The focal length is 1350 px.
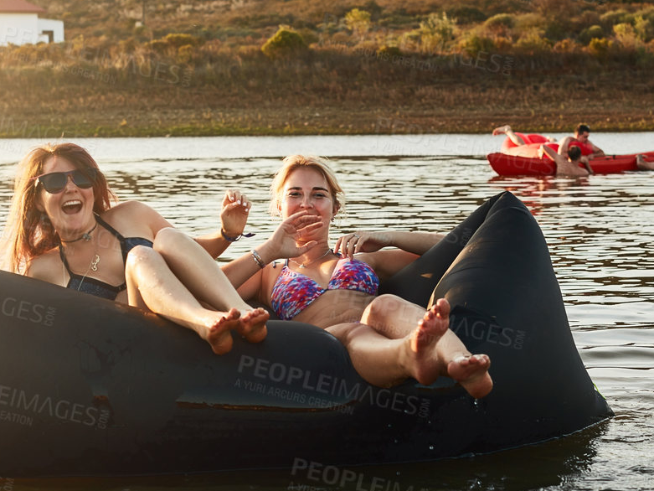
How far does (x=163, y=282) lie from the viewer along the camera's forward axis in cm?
539

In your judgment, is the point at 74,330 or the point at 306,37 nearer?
the point at 74,330

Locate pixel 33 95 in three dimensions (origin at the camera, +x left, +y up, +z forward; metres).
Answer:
(8.60, 4.40, 40.05)

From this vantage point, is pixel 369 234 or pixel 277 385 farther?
pixel 369 234

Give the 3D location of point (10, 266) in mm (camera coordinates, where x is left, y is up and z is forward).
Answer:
(1381, -93, 5967)

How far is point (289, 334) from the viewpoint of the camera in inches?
216

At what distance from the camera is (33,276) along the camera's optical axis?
586 cm

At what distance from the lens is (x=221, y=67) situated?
42.1 m

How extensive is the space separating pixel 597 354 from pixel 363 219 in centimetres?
725

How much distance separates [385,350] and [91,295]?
1.24 meters

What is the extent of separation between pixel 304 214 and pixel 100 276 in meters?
0.96

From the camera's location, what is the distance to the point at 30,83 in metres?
40.8

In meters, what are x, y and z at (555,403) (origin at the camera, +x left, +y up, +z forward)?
(-1.01, -0.70, 5.97)

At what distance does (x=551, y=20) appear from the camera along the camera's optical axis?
52.1 meters

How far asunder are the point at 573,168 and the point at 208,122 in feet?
55.0

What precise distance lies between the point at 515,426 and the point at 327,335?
98cm

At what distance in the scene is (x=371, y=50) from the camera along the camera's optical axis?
43998mm

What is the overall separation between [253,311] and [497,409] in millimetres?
1309

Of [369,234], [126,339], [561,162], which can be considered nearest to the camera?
[126,339]

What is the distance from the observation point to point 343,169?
24194mm

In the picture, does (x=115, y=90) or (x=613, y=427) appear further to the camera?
(x=115, y=90)

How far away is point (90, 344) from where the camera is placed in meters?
5.38

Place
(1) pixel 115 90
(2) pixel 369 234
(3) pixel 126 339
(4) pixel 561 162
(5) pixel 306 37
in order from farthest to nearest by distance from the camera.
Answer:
1. (5) pixel 306 37
2. (1) pixel 115 90
3. (4) pixel 561 162
4. (2) pixel 369 234
5. (3) pixel 126 339
